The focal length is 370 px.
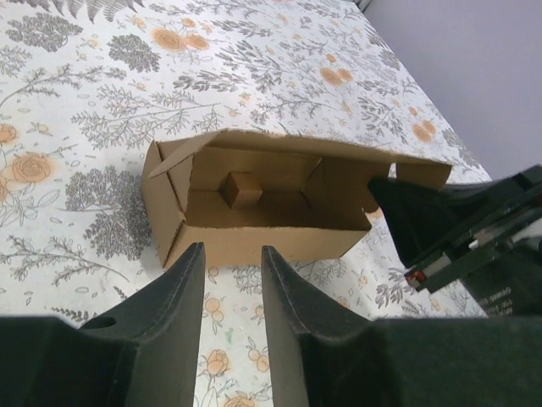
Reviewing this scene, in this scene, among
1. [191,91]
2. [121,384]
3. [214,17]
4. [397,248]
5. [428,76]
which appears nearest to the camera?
[121,384]

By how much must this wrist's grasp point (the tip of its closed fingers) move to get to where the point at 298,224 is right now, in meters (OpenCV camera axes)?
(0.042, 0.001, 0.226)

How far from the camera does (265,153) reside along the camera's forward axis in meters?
0.341

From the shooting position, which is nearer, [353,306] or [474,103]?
[353,306]

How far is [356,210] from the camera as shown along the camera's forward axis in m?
0.347

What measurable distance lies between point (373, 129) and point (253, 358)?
401mm

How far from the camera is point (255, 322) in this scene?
11.95 inches

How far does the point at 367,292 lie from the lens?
384 mm

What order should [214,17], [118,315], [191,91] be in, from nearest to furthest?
[118,315] < [191,91] < [214,17]

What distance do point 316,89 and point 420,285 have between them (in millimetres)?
360

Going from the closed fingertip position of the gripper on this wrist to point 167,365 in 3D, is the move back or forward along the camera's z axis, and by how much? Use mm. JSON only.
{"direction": "back", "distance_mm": 83}

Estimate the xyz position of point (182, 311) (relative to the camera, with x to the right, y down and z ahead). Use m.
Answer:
(-0.021, 0.026, 0.084)

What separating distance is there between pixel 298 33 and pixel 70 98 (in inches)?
16.29

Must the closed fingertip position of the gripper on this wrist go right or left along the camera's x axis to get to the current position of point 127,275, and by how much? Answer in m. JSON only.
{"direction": "left", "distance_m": 0.096}

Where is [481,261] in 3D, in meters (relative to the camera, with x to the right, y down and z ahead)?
(0.124, 0.034, 0.224)

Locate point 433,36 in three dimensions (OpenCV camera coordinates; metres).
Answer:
(0.322, -0.335, 0.755)

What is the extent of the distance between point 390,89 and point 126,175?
52.2cm

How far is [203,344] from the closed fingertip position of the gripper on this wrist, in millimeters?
156

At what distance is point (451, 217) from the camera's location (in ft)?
0.841

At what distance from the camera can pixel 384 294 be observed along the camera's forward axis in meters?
0.393

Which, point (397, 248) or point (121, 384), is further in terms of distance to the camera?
point (397, 248)

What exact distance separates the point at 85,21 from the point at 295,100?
0.901 feet

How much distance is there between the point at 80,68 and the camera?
1.160ft

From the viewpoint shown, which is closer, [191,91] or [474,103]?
[191,91]

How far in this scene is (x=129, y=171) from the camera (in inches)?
12.59

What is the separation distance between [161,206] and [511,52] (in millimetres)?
689

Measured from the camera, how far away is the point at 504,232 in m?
0.213
